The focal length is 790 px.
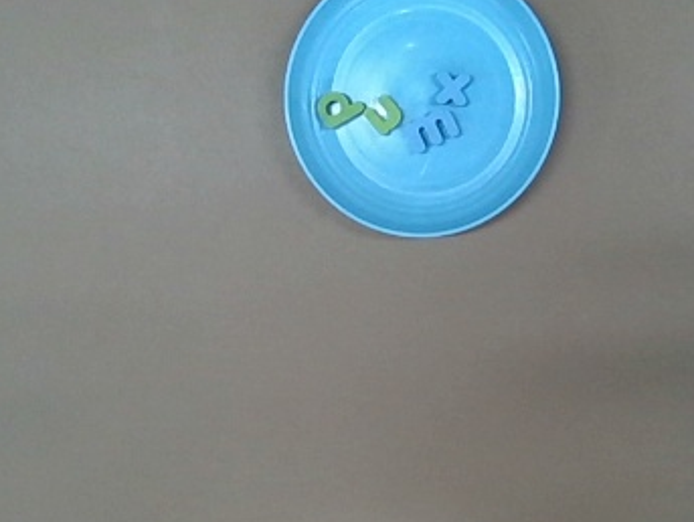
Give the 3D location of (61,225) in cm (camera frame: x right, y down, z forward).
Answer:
(-22.5, -2.8, 64.3)

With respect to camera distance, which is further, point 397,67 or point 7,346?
point 7,346

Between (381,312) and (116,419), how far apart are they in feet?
0.783

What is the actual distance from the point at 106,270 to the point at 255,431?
17.7 centimetres

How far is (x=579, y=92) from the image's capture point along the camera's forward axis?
0.578 meters

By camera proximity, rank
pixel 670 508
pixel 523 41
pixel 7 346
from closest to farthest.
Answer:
pixel 523 41, pixel 670 508, pixel 7 346

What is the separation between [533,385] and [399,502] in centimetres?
14.7

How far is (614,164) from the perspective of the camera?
58.0 cm

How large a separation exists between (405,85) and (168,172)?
0.643ft

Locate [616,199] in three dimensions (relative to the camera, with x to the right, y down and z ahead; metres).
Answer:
(0.204, -0.047, 0.583)

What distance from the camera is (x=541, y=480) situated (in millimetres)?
617

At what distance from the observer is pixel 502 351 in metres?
0.608

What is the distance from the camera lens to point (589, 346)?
1.964ft

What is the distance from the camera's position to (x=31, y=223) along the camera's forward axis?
0.647 meters

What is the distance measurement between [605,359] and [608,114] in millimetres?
188

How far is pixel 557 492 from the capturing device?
61.6cm

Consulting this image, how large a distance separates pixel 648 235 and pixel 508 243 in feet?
0.349

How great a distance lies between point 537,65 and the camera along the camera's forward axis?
1.846 feet

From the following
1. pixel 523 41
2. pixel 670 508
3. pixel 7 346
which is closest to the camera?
pixel 523 41

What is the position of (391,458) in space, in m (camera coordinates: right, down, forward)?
(0.037, 0.160, 0.631)

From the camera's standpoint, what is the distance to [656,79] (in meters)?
0.569

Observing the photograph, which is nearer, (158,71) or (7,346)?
(158,71)

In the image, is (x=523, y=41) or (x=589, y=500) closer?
(x=523, y=41)
